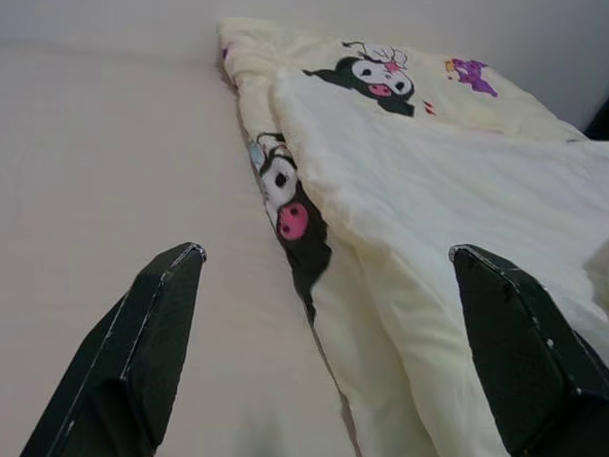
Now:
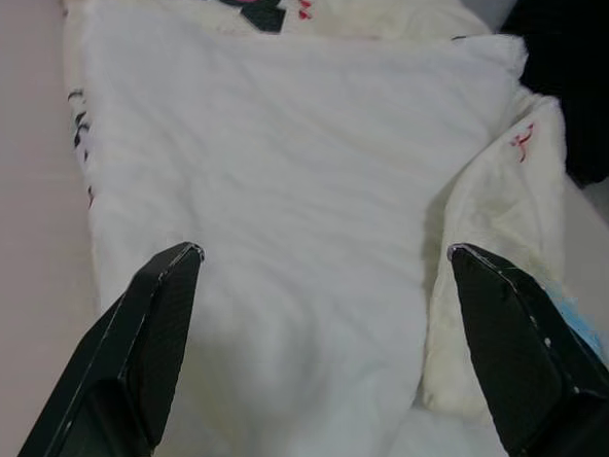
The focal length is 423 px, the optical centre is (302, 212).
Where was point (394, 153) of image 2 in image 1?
[544, 219]
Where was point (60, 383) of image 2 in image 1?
on the gripper
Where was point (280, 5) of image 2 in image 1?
[409, 102]
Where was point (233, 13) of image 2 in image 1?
[372, 102]
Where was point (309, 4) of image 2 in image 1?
[431, 105]
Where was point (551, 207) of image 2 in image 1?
out of view
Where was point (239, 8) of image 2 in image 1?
[375, 100]
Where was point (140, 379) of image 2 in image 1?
on the gripper
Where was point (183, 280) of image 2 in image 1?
on the gripper
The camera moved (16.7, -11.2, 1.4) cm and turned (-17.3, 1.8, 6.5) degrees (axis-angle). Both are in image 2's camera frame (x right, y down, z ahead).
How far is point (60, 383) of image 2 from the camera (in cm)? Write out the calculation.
In image 1: it moves with the camera, so can't triangulate
Estimated depth ≈ 6.6 cm
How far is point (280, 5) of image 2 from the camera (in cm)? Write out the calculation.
In image 1: (409, 102)
Lens distortion: small
Corrected for the turn = (409, 102) rotated by (17.3, -1.8, -6.5) degrees = (386, -62)
Parallax in x = 386 - 280 = 106 px
Pixels from centre = 386 - 302 = 84 px
Depth = (focal length × move right - pixels from centre × move ahead) / parallax = (423 × 16.7 - 84 × 1.4) / 106 = (7064.1 - 117.6) / 106 = 6946.5 / 106 = 65.5 cm
